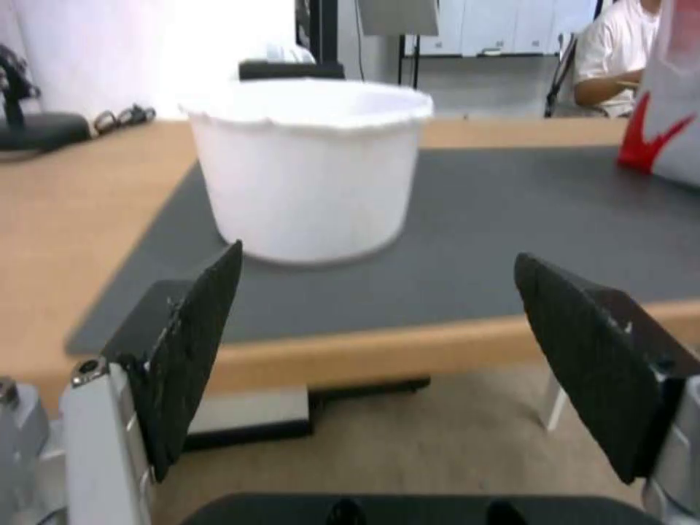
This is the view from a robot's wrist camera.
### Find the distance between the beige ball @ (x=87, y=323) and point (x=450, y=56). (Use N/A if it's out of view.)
N/A

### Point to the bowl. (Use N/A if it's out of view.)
(x=307, y=168)

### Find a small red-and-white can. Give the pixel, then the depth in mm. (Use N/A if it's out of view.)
N/A

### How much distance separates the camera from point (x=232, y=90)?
roughly 396 millimetres

